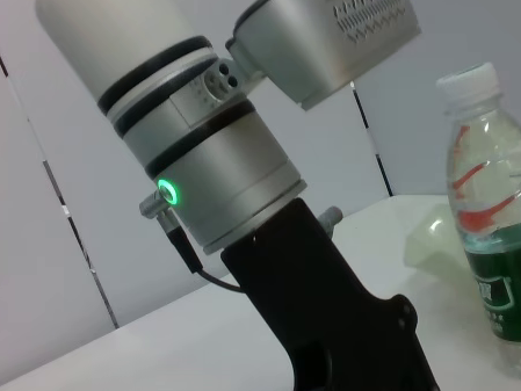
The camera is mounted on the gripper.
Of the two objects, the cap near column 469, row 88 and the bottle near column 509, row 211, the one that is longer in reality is the bottle.
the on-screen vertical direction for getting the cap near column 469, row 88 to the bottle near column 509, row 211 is down
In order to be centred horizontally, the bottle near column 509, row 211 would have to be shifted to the left.
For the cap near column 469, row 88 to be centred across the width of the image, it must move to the left.
